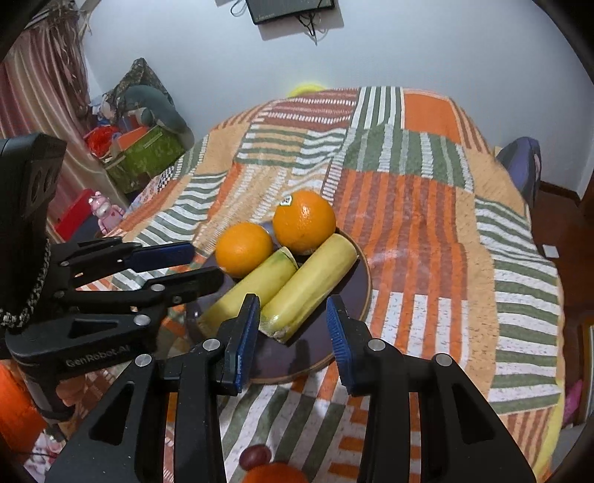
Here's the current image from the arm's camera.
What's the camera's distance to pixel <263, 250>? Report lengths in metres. Estimated at 0.233 m.
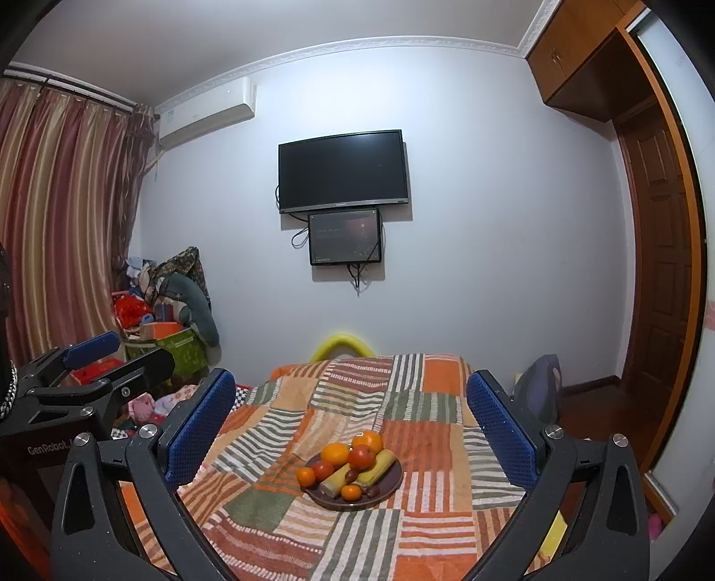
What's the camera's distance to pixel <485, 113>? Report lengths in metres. Estimated at 1.272 m.
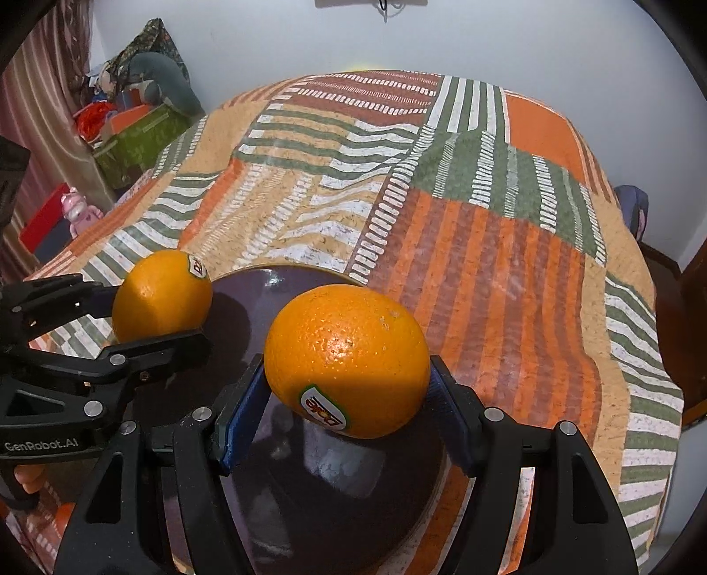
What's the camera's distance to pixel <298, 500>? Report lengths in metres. Estimated at 0.101 m.
